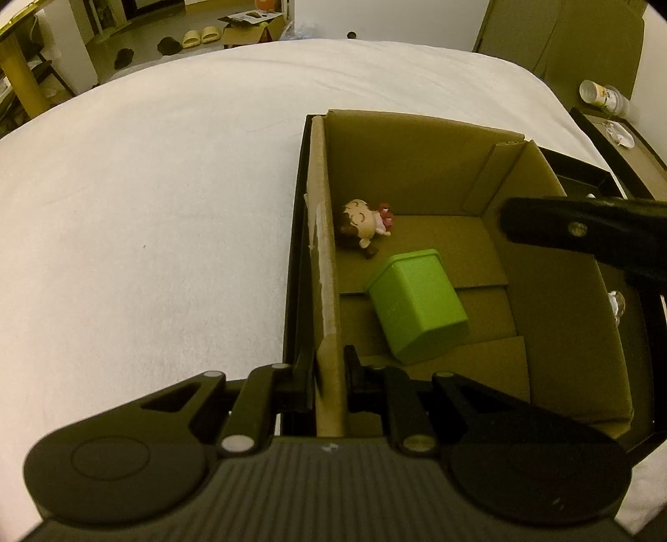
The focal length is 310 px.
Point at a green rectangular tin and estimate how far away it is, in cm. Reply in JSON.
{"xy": [417, 304], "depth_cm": 16.1}
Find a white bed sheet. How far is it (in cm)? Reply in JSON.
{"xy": [146, 209], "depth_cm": 25.5}
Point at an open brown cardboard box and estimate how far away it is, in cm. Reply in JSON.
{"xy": [329, 292], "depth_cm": 11.4}
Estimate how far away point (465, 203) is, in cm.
23.4
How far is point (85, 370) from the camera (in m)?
0.19
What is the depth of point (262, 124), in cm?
30.6
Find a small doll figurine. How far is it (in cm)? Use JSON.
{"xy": [363, 227], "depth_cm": 21.0}
